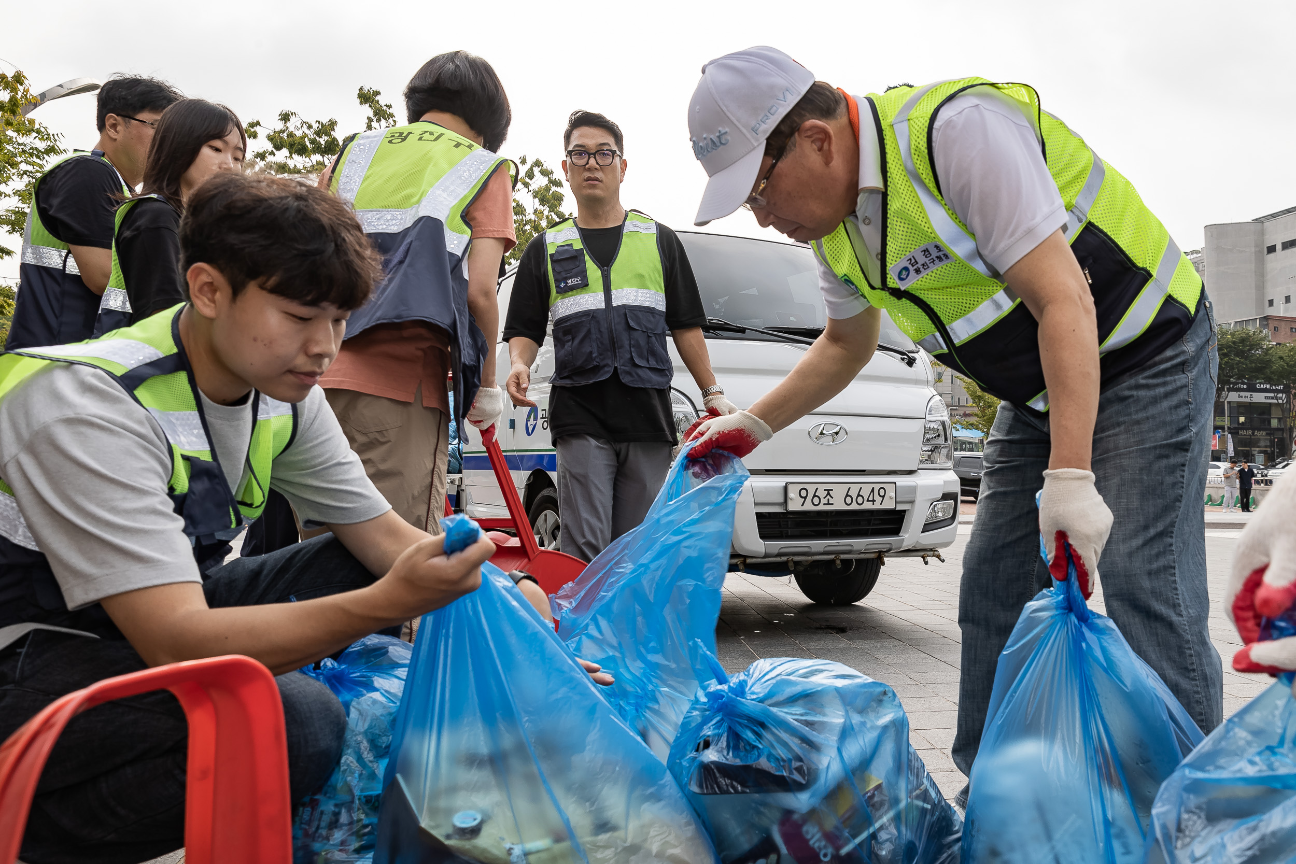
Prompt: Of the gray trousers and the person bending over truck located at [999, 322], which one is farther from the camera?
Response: The gray trousers

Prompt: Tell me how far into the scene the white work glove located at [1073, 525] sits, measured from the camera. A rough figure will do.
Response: Around 6 feet

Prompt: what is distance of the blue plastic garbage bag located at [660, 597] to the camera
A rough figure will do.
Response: Around 7 feet

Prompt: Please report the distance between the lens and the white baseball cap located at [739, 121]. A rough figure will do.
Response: Around 7 feet

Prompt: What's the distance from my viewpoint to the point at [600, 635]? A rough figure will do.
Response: Around 7 feet

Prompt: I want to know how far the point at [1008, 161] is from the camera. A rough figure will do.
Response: Around 6 feet

